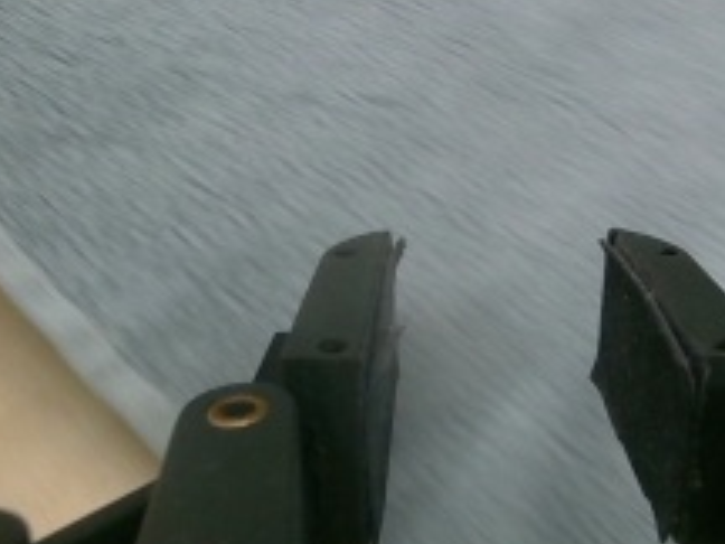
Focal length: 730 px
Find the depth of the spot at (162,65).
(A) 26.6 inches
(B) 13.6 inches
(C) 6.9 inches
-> C
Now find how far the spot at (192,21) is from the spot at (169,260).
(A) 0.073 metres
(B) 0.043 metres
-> A
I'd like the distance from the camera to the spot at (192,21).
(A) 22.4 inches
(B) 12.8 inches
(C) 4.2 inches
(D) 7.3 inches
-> D
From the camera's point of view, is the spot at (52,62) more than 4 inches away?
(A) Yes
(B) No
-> A
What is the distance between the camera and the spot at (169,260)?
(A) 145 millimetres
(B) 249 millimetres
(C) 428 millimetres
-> A
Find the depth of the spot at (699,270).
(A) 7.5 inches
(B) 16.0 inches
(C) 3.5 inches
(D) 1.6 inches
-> C
